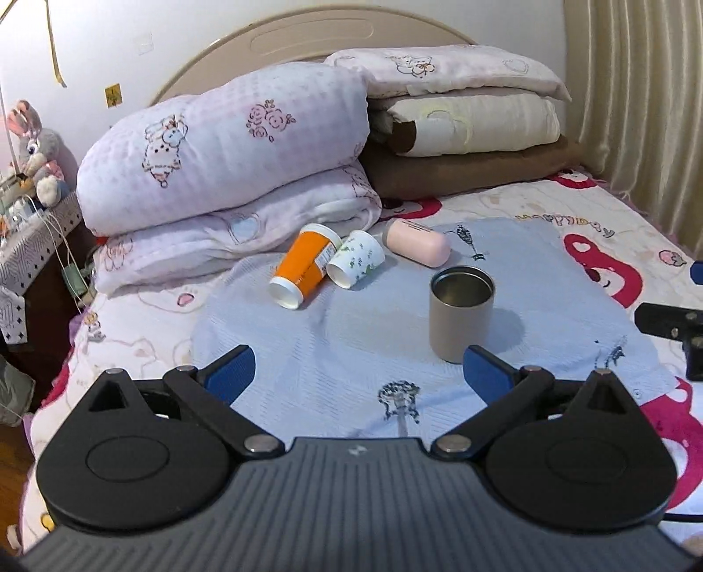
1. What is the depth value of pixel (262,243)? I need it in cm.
61 cm
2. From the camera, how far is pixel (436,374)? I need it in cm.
37 cm
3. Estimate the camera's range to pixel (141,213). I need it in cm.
51 cm
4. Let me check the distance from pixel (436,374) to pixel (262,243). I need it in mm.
403 mm
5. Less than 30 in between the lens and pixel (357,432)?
Yes
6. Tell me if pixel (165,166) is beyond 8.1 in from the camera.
Yes
